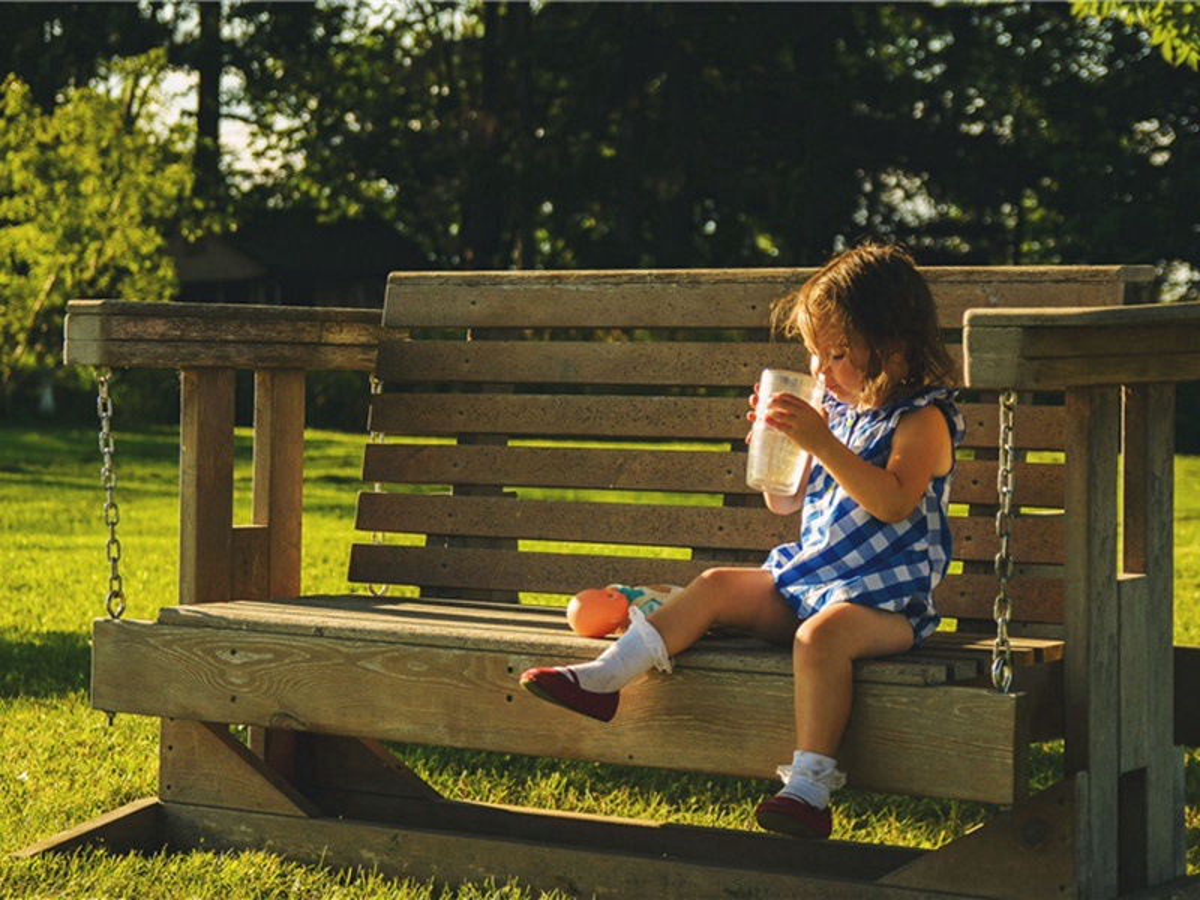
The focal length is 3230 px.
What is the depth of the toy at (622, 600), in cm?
652.6
